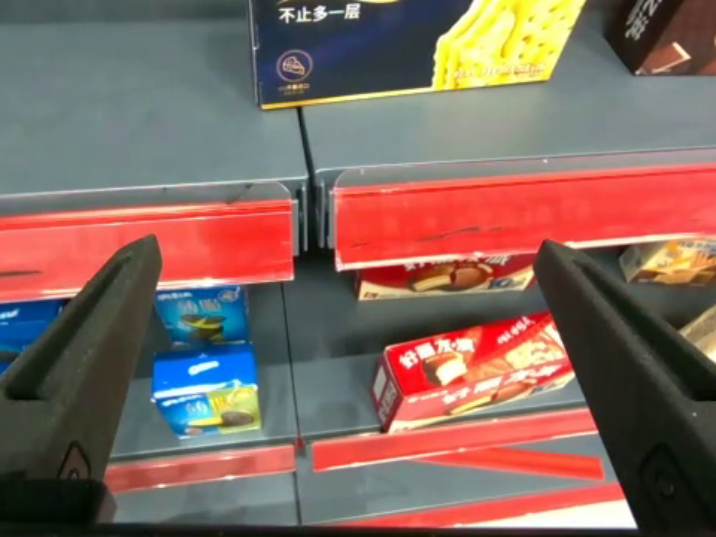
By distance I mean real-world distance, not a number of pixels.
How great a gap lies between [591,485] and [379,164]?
1.872 feet

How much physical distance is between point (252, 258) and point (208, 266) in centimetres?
2.0

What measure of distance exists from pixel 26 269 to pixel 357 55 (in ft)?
0.57

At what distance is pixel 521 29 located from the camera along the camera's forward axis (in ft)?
0.78

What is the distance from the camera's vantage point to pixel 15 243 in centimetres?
19.1

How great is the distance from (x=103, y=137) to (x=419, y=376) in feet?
1.18

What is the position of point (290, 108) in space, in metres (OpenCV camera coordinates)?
(-0.034, -0.079, 0.239)

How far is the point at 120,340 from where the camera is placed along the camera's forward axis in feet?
0.31

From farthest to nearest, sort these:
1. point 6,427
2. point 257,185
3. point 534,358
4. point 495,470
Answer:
point 495,470 > point 534,358 > point 257,185 > point 6,427

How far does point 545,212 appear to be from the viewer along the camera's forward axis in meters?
0.23

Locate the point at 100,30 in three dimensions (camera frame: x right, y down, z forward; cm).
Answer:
(-14.4, -13.4, 26.3)

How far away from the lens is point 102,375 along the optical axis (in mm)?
85

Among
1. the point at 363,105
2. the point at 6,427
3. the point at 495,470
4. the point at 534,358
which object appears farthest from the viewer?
the point at 495,470

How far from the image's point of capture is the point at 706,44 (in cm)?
26.5

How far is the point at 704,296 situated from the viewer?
2.297 ft

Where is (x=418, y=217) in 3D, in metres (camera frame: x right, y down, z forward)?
(0.027, -0.023, 0.224)

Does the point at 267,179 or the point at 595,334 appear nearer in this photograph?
the point at 595,334

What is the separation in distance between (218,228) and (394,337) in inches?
17.23

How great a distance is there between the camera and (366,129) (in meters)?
0.23

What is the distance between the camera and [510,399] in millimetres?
564

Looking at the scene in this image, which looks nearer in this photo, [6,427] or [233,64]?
[6,427]

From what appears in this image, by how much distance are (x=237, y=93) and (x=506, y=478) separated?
1.809 feet

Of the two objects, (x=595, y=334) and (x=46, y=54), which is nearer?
(x=595, y=334)
